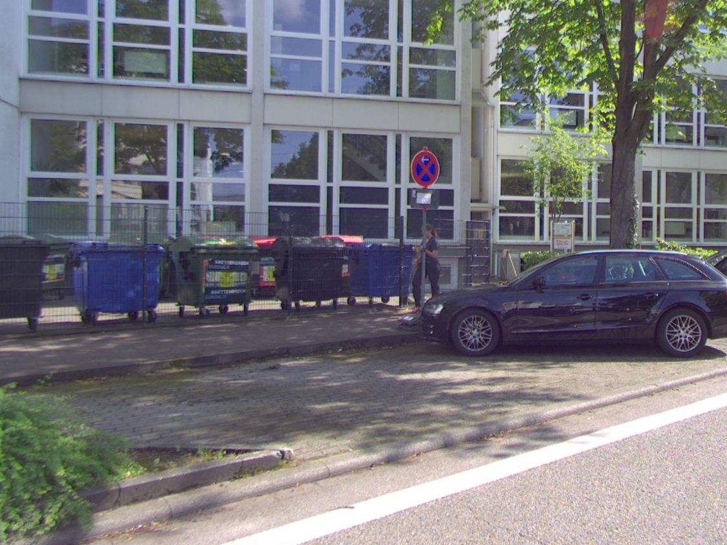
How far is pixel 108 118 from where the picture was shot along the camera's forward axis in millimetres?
16354

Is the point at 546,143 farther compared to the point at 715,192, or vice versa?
the point at 715,192

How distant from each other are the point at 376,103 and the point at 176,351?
978 cm

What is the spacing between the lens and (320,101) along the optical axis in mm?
16687

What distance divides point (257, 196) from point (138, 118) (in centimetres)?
333

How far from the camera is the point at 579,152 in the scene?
19.2 metres

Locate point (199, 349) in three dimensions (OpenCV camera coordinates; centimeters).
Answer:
(-220, 100, 921)

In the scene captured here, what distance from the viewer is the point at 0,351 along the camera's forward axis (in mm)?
9166

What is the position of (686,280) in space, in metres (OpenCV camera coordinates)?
(4.39, 0.12, 8.23)

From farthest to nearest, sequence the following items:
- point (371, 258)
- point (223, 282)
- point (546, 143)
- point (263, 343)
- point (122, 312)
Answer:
point (546, 143)
point (371, 258)
point (223, 282)
point (122, 312)
point (263, 343)

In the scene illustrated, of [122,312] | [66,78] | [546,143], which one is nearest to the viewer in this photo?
[122,312]

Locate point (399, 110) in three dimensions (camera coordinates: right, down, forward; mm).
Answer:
(969, -4149, 16872)

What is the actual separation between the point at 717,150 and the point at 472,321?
2020 cm

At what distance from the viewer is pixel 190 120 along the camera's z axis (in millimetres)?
16514

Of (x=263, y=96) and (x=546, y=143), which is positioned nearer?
(x=263, y=96)

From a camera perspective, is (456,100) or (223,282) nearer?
(223,282)

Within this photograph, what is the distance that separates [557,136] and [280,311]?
12894 millimetres

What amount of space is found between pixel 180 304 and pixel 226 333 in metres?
2.28

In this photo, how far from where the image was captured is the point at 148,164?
21342mm

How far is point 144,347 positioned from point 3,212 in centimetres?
837

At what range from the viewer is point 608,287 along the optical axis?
27.3 feet

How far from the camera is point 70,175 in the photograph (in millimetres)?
16379

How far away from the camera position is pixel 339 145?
752 inches
